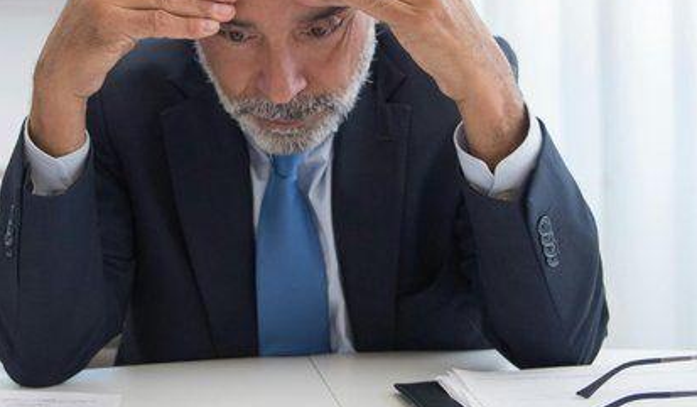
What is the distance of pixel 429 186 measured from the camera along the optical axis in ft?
5.47

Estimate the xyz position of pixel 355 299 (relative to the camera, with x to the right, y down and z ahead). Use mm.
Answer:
(7, 120, 1636)

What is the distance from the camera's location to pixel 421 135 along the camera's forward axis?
166 cm

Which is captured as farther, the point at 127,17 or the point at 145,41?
the point at 145,41

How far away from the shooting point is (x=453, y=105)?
1.69 metres

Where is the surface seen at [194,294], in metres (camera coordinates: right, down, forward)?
(-0.20, 0.12, 1.65)

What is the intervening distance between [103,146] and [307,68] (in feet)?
1.01

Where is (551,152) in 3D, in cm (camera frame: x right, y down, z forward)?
(23, -6, 148)

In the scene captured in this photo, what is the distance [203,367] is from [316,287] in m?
0.21

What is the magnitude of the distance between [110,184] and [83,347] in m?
0.27

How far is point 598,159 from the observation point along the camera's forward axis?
8.05ft

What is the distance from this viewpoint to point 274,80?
1.54m

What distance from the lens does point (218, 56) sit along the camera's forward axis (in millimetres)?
1603

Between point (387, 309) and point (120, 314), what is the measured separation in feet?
1.10

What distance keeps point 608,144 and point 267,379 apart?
1.18 meters

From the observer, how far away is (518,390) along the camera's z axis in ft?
4.30

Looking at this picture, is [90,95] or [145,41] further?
[145,41]

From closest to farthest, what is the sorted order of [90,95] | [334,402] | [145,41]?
[334,402] < [90,95] < [145,41]

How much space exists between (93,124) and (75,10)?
0.23 metres

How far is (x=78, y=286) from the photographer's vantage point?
1496mm

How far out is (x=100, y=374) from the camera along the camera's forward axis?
1.51m

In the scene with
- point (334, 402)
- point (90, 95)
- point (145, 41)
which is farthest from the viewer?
point (145, 41)

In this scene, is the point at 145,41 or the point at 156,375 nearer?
the point at 156,375
